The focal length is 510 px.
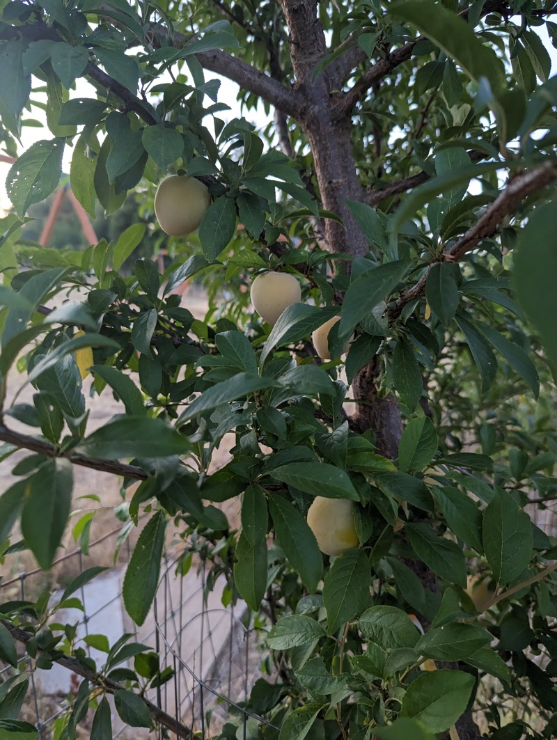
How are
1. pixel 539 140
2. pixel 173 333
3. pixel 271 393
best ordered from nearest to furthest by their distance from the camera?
pixel 539 140 → pixel 271 393 → pixel 173 333

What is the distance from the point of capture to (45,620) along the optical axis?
16.6 inches

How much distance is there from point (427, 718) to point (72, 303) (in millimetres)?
243

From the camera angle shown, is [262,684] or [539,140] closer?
[539,140]

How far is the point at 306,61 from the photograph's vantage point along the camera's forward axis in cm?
53

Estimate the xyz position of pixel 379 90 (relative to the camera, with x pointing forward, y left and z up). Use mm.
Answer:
(776, -154, 428)

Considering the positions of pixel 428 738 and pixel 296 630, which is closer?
pixel 428 738

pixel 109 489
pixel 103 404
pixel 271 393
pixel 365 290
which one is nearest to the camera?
pixel 365 290

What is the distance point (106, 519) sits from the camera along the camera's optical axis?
200 centimetres

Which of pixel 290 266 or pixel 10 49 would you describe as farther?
pixel 290 266

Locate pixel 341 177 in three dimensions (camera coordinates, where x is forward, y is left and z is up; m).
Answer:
(0.54, -0.07, 0.20)

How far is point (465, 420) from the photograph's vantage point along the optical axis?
3.51 feet

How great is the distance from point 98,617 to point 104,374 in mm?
1394

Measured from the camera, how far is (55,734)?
1.53ft

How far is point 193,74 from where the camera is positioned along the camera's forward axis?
0.40 m

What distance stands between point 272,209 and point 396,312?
0.18 m

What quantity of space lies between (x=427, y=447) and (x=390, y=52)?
358mm

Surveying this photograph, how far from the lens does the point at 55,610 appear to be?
0.43 m

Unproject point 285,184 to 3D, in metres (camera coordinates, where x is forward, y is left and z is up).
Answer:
(0.40, -0.01, 0.15)

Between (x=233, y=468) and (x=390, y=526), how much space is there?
5.6 inches

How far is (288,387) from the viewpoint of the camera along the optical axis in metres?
0.26

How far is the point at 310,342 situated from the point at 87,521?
0.35 m

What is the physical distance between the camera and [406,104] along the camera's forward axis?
732 millimetres
